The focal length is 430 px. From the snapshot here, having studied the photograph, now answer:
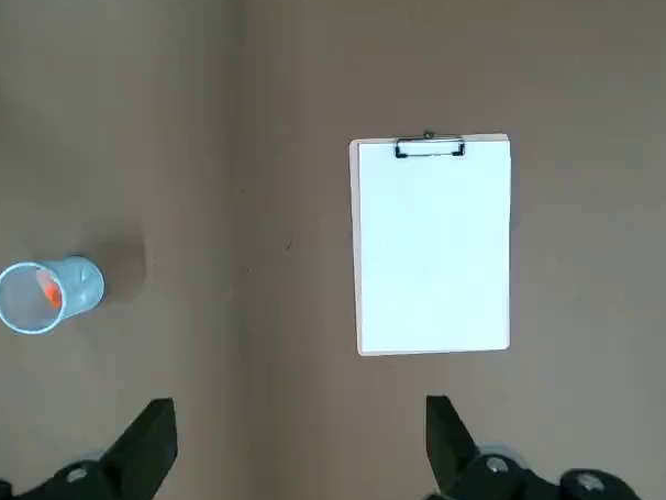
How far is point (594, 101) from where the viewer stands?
1.931 ft

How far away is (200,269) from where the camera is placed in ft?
1.994

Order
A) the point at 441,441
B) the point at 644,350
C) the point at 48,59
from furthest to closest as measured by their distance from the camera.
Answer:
1. the point at 644,350
2. the point at 48,59
3. the point at 441,441

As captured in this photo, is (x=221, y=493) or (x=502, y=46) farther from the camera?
(x=221, y=493)

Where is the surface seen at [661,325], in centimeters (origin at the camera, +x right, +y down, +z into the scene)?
(47.7, 11.0, 62.0)

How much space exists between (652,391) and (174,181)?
29.91 inches

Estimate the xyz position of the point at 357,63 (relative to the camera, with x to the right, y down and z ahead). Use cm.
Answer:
(3.4, -25.6, 58.2)

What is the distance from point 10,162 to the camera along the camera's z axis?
0.591 metres

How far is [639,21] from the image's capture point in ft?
1.899

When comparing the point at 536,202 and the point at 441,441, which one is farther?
the point at 536,202

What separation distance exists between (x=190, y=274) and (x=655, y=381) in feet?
2.290

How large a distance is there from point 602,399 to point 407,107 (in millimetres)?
515

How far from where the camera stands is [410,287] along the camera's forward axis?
612 millimetres

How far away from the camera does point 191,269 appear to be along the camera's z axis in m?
0.608

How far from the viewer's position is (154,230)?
23.69 inches

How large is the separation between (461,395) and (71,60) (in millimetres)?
728

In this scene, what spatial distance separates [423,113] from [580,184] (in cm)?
24.3

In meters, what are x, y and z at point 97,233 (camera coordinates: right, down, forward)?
(-0.337, -0.024, 0.602)

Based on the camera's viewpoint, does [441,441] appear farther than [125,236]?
No

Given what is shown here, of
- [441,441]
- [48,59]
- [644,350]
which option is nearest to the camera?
[441,441]

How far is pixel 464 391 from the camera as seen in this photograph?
0.627m

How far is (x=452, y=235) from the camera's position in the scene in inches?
23.82

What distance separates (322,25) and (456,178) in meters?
0.279
